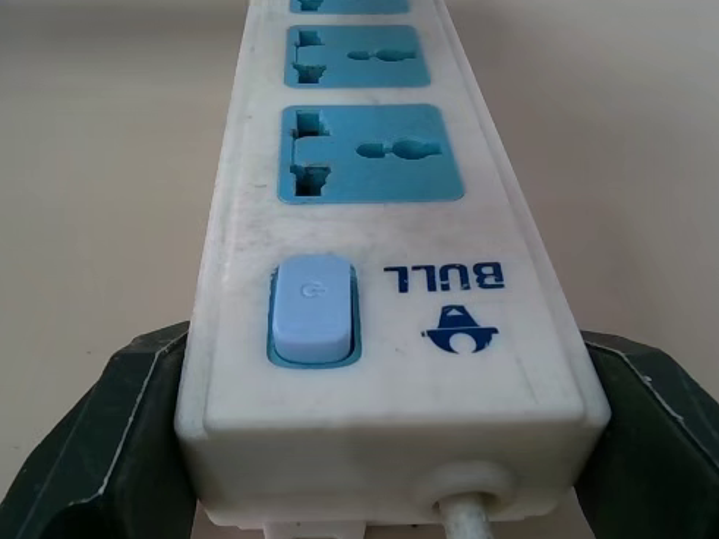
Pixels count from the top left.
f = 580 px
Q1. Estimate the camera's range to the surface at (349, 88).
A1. 12.2 cm

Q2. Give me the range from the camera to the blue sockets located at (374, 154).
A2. 11.0 cm

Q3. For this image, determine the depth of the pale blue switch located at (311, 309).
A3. 7.5 cm

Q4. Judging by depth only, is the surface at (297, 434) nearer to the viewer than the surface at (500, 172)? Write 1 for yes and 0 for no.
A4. 1

